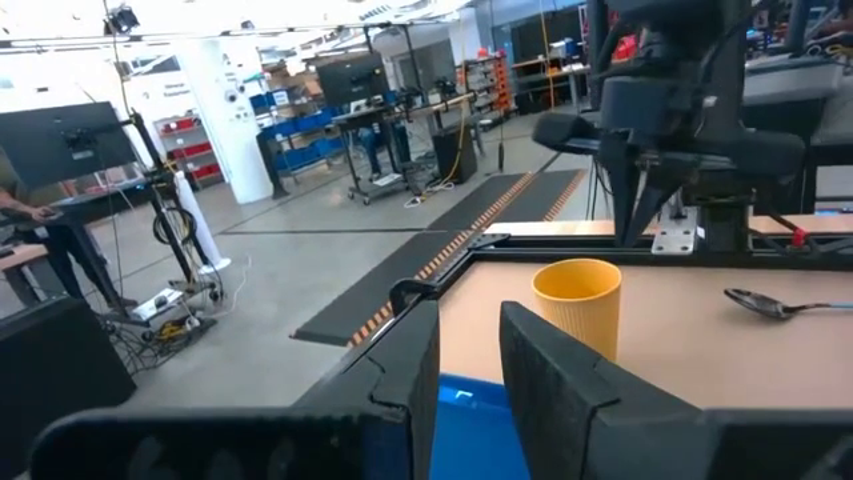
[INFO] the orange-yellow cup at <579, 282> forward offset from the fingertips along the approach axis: 30.4 cm
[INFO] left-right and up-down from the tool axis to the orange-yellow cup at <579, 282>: Right by 14.1 cm, then down by 13.1 cm
